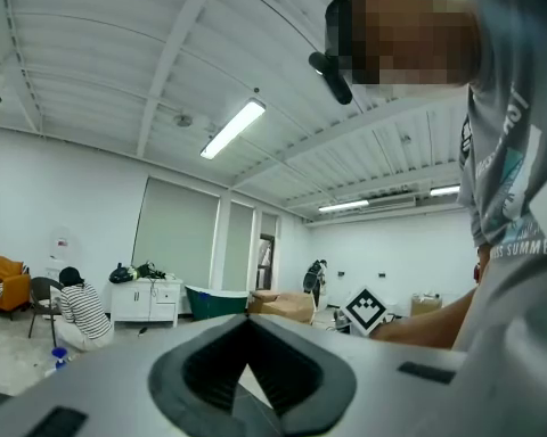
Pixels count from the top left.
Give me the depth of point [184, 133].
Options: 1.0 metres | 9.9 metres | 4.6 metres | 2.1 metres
2.1 metres
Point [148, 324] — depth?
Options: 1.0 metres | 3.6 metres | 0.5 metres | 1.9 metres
1.9 metres
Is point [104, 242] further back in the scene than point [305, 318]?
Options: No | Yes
No
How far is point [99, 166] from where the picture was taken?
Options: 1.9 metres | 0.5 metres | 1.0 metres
1.9 metres
